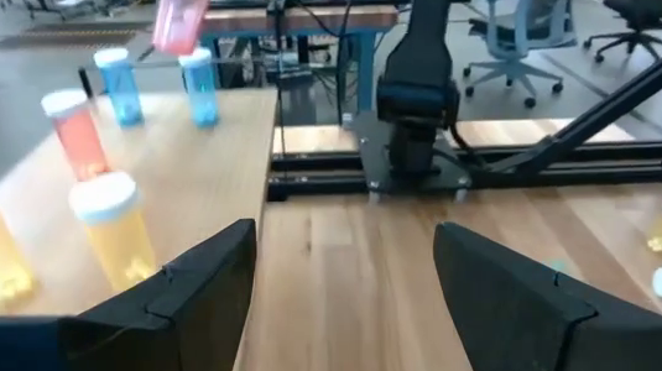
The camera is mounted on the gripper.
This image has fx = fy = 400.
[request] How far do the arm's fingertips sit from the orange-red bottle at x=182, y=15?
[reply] The Euclidean distance from the gripper fingertips to the orange-red bottle at x=182, y=15 is 8.5 inches.
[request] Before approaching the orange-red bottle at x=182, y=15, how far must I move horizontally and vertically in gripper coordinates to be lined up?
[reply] The in-plane displacement from the gripper axis to the orange-red bottle at x=182, y=15 amounts to 3.9 inches left and 2.4 inches up.
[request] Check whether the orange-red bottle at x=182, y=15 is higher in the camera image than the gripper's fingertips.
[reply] Yes.
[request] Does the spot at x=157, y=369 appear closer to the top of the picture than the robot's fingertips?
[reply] No.
